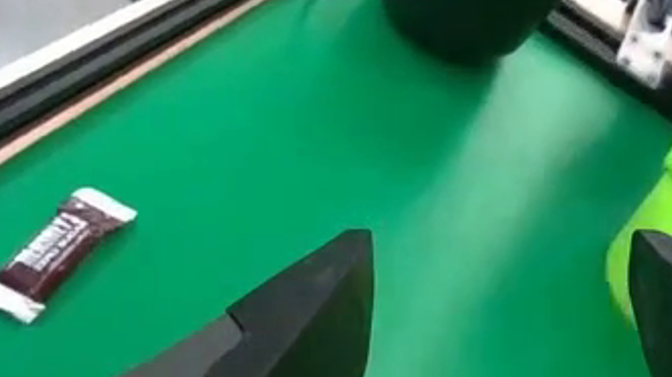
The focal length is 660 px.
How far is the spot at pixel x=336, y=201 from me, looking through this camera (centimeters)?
42.9 centimeters
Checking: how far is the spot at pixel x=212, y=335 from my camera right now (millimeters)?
73 millimeters
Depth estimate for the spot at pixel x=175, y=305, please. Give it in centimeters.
35.8 centimeters
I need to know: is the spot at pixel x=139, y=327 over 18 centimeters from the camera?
yes
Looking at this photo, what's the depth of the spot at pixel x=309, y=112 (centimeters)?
47.1 centimeters
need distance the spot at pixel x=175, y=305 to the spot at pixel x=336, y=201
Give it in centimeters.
11.9 centimeters
